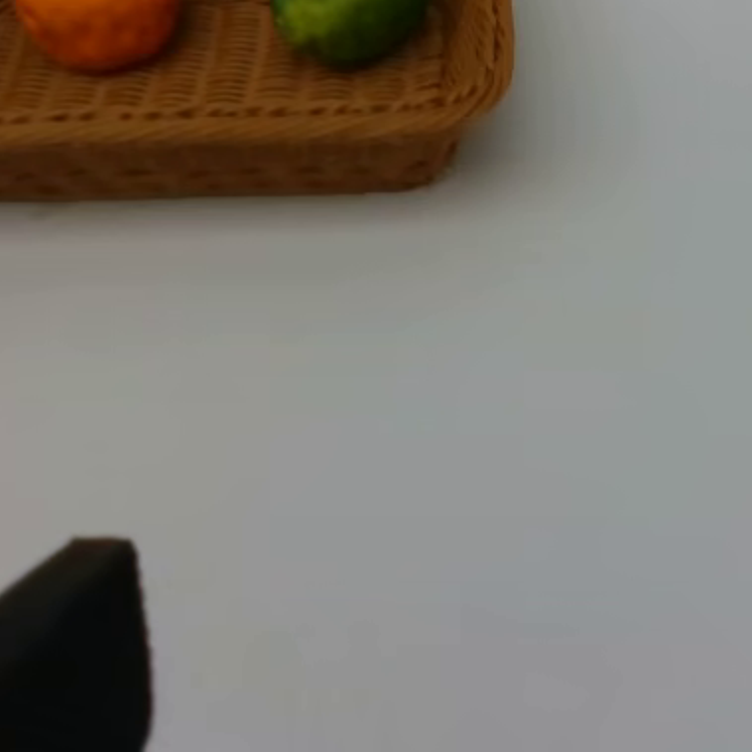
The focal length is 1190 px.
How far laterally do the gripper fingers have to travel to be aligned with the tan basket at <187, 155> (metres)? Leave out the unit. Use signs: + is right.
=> -0.145
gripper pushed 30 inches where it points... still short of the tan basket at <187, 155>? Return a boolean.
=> False
